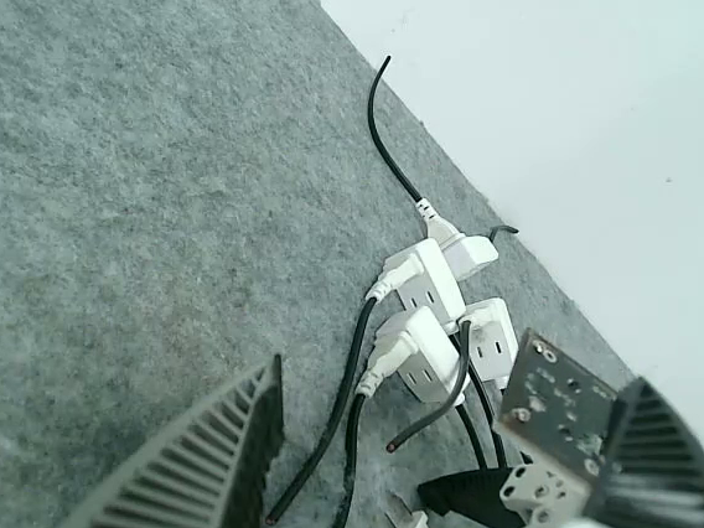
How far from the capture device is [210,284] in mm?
229

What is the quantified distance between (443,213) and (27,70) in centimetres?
29.7

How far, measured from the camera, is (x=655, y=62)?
0.42 meters

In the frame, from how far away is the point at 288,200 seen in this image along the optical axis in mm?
293

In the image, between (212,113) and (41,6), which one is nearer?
(41,6)

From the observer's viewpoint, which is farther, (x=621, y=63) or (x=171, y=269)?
(x=621, y=63)

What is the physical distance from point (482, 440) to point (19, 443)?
0.860 feet

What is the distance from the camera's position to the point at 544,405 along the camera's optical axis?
15.9cm

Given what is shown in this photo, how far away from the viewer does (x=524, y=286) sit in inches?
19.53

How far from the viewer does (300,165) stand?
315 millimetres

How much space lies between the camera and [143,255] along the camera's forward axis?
0.687ft

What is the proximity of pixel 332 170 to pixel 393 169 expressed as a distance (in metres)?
0.07

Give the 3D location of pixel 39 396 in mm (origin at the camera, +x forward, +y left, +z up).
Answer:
(163, 92, -39)

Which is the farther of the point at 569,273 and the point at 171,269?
the point at 569,273

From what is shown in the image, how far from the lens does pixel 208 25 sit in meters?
0.30

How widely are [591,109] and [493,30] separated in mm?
102

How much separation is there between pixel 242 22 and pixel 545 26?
0.22 m

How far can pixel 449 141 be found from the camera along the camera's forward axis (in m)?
0.48

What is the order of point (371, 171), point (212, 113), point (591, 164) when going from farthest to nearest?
point (591, 164) > point (371, 171) > point (212, 113)

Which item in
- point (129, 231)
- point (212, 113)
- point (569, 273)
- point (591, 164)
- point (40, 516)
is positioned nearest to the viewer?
point (40, 516)

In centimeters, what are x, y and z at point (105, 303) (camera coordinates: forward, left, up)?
(19.0, 8.5, -1.3)

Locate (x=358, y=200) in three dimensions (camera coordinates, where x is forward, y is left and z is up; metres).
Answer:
(0.346, -0.004, 0.039)

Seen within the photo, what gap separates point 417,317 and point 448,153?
0.786 ft
